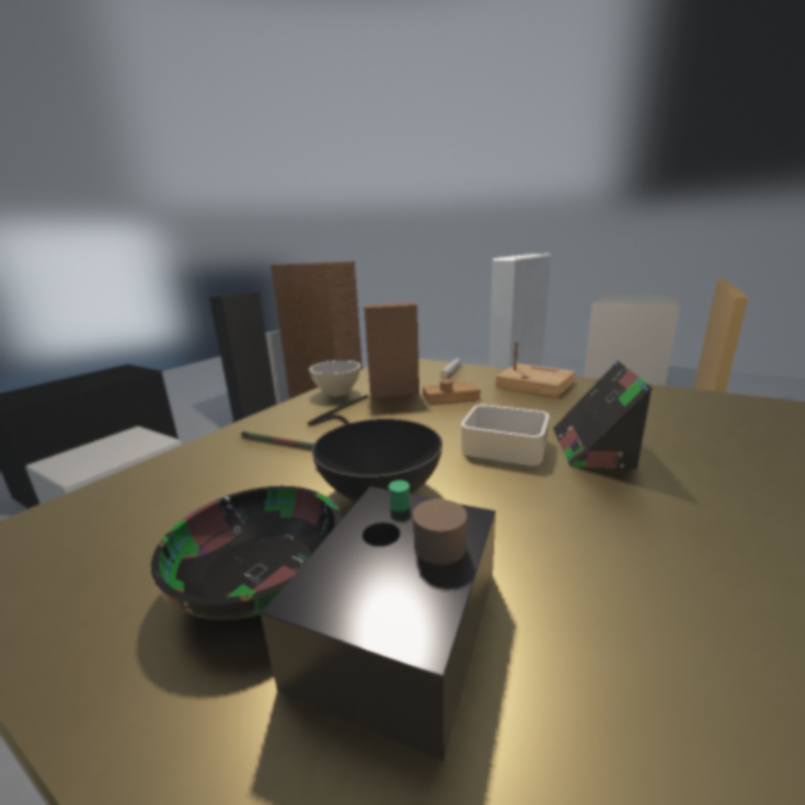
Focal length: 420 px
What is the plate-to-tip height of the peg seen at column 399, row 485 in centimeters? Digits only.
1.5

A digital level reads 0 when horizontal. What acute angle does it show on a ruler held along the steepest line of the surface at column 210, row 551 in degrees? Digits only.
38

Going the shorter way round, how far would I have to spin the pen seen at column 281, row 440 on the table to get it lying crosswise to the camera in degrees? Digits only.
23

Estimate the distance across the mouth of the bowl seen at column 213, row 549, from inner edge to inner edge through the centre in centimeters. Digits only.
11.5

